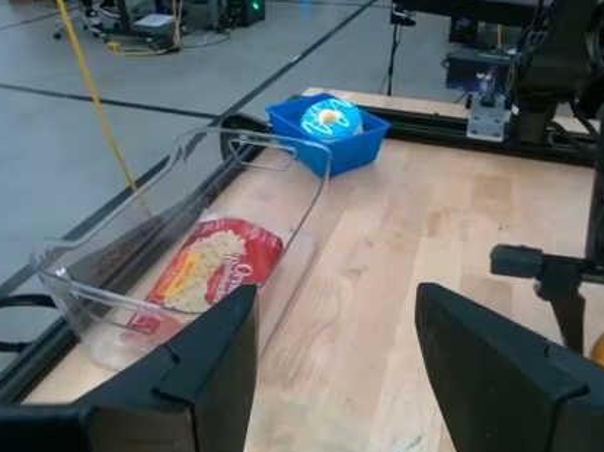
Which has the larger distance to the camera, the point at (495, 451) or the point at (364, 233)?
point at (364, 233)
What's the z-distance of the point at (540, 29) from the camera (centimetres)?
56.4
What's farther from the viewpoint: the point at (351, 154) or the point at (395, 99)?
point at (395, 99)
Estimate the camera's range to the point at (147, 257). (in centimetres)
47.3
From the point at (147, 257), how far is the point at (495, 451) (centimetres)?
44.1
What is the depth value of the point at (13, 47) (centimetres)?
415.3
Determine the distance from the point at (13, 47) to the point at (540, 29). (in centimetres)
481.9
